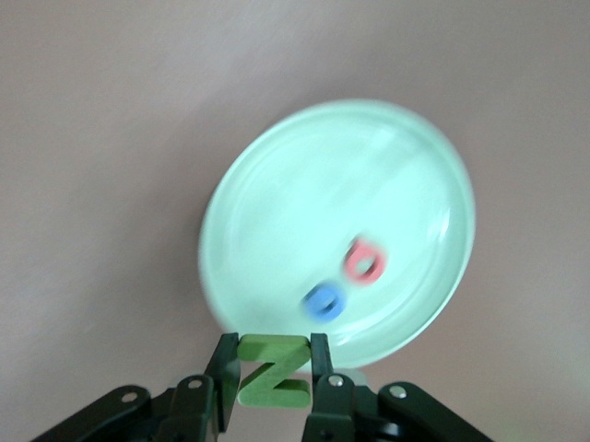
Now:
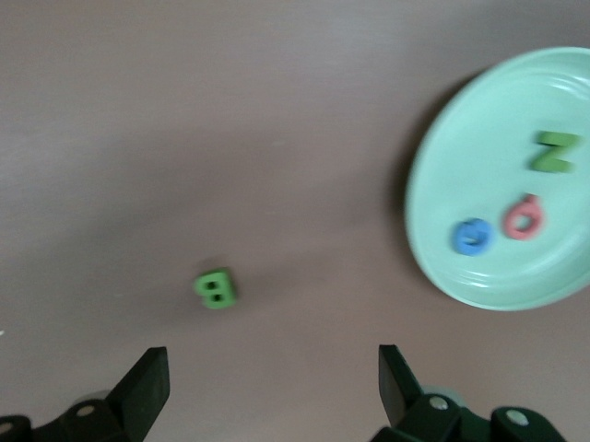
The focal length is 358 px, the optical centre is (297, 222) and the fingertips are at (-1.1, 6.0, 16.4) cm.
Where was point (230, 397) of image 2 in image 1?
out of view
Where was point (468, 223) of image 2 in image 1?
[314, 292]
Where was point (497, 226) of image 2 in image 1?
[344, 279]
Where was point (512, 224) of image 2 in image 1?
[357, 270]
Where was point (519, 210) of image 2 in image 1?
[356, 255]
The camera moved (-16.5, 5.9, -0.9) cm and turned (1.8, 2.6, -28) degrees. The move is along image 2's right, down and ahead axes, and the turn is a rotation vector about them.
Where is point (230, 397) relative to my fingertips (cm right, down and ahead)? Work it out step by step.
Match in image 1: out of view, so can't triangulate
Estimated depth ≈ 32.5 cm
Right of the camera ≈ -6.2 cm
Down from the camera ≈ 16.0 cm
Offset = (right, down, depth) - fingertips = (-6.2, 16.0, 32.5) - (-1.1, 6.0, 16.4) = (-5.1, 10.0, 16.1) cm
If I closed now, would that point be between the fingertips? no
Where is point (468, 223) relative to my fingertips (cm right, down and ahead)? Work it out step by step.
Match in image 1: (314, 292)
Lens distortion: small
With the camera's turn undone = (314, 292) rotated by (-1.8, -2.6, 28) degrees = (261, 299)
Shift in x = 261 - 468 = -207 px
Pixels from centre = 261 - 297 = -36 px
Depth = (focal length · move right - pixels from centre · move ahead) / shift = (358 · (-16.5) - (-36) · (-0.9)) / (-207) = (-5907 - 32.4) / (-207) = -5939.4 / (-207) = 28.7 cm
Right of the camera ≈ 13.9 cm
Down from the camera ≈ 0.1 cm
Offset = (right, down, depth) - fingertips = (13.9, 0.1, 28.7) - (-1.1, 6.0, 16.4) = (15.0, -5.9, 12.3) cm
If I closed now, would that point be between the fingertips? no
